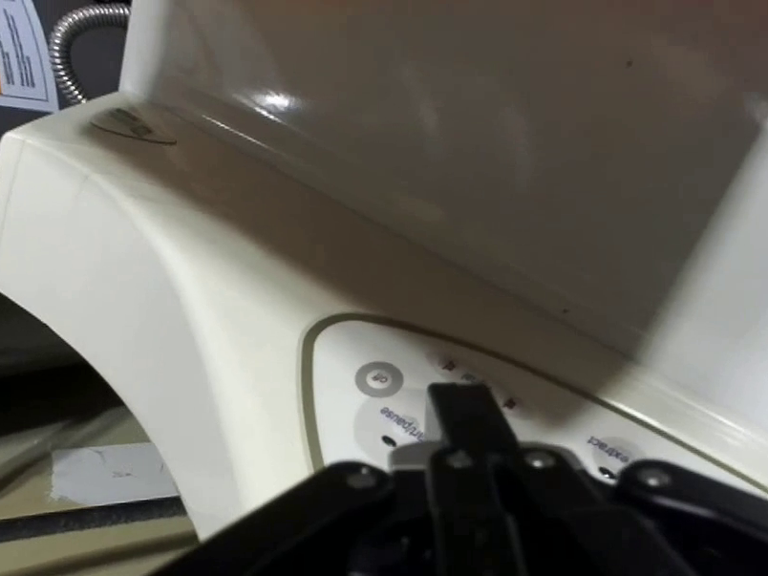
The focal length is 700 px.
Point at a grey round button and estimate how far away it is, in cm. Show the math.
Pixel: (380, 378)
Edge pixels: (355, 379), (402, 379)
Size in the image = 402 - 355 = 47 px
True size ≈ 1.8 cm
Depth = focal length · true size / size in the image = 700 · 1.8 / 47 = 26.8 cm
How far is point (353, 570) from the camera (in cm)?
12.2
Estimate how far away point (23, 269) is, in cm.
42.3
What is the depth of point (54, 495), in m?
0.73
